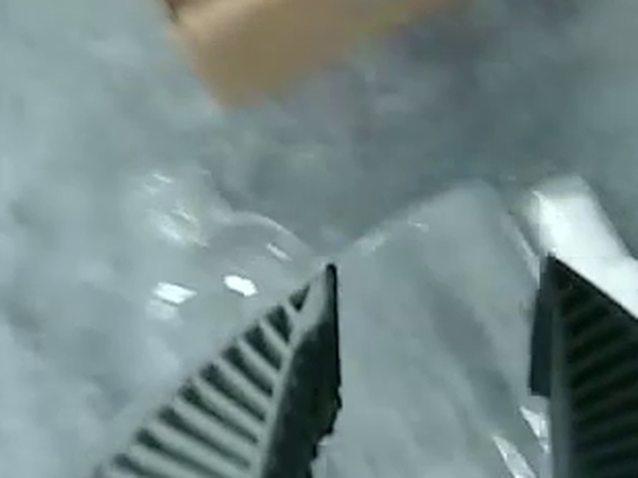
What's the camera depth reading for the surface at x=462, y=271, in metres?
Answer: 0.217
distance camera the surface at x=587, y=355
Answer in metres.
Answer: 0.109
Tell me the distance from the camera to the surface at x=144, y=399. Answer in metres.
Answer: 0.224
